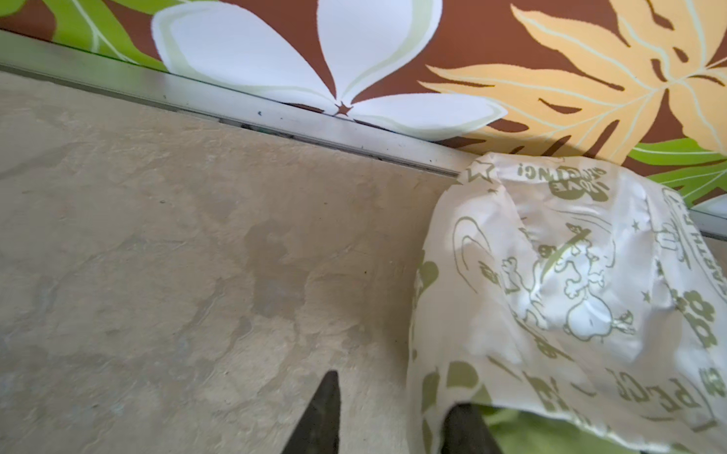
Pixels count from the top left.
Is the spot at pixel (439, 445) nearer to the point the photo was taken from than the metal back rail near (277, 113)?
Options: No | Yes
Yes

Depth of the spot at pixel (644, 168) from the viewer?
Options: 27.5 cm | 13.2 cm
27.5 cm

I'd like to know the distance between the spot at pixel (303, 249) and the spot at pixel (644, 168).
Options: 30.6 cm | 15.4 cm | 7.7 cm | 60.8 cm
30.6 cm

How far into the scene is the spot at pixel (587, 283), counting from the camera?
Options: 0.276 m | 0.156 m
0.156 m

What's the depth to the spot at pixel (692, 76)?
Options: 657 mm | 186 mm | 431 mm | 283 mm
186 mm

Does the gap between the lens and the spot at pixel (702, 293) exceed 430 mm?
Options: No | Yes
No

